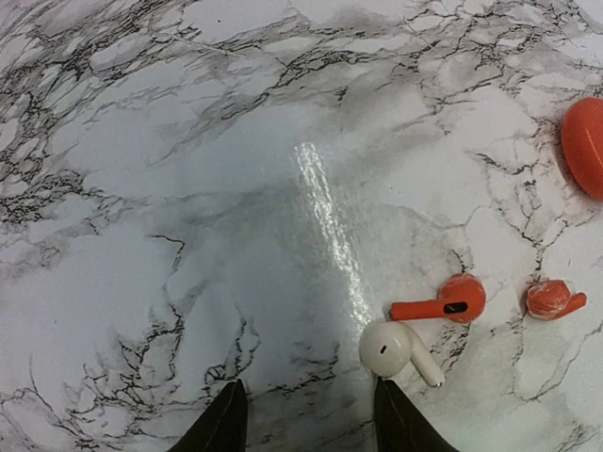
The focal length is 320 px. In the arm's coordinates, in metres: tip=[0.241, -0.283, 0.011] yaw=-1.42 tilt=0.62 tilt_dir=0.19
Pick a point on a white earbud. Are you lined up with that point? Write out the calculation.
White earbud: at (386, 348)
Spot straight below the gripper: (310, 393)
Gap right in the picture ≈ 0.025 m
Gap up in the picture ≈ 0.015 m
Picture right, in the arm's axes = (cos(yaw), sin(yaw)) = (cos(-1.42), sin(-1.42)) = (0.150, -0.989)
Picture up, in the arm's axes = (-sin(yaw), cos(yaw)) = (0.989, 0.150)
Move = gap right · picture right + gap up · picture up = 0.025 · (0.150, -0.989) + 0.015 · (0.989, 0.150) = (0.019, -0.022) m
New position = tip + move = (0.241, -0.283) + (0.019, -0.022) = (0.260, -0.305) m
Length of the move = √(0.019² + (-0.022)²) = 0.029 m
Lined up (within 0.02 m)? 0.029 ≥ 0.02, so no
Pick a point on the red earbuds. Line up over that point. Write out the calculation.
Red earbuds: at (443, 303)
Spot straight below the gripper: (310, 393)
Gap right in the picture ≈ 0.042 m
Gap up in the picture ≈ 0.029 m
Picture right, in the arm's axes = (cos(yaw), sin(yaw)) = (cos(-1.42), sin(-1.42)) = (0.150, -0.989)
Picture up, in the arm's axes = (-sin(yaw), cos(yaw)) = (0.989, 0.150)
Move = gap right · picture right + gap up · picture up = 0.042 · (0.150, -0.989) + 0.029 · (0.989, 0.150) = (0.035, -0.037) m
New position = tip + move = (0.241, -0.283) + (0.035, -0.037) = (0.276, -0.320) m
Length of the move = √(0.035² + (-0.037)²) = 0.051 m
Lined up to begin with (within 0.02 m)? 0.051 ≥ 0.02, so no
